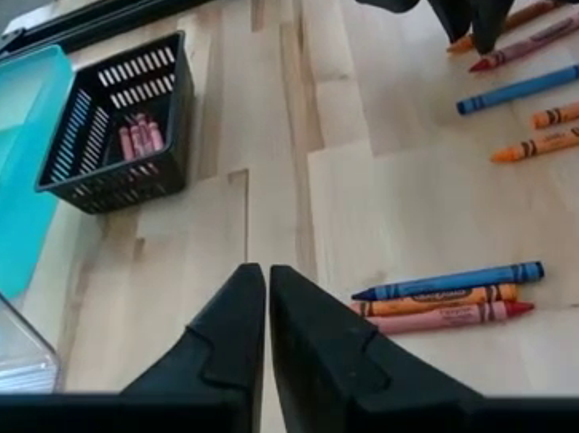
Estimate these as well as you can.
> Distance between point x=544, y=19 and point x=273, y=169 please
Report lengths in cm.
21.7 centimeters
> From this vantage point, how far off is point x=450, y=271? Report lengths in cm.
28.5 centimeters
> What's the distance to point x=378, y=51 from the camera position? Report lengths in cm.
41.7 centimeters
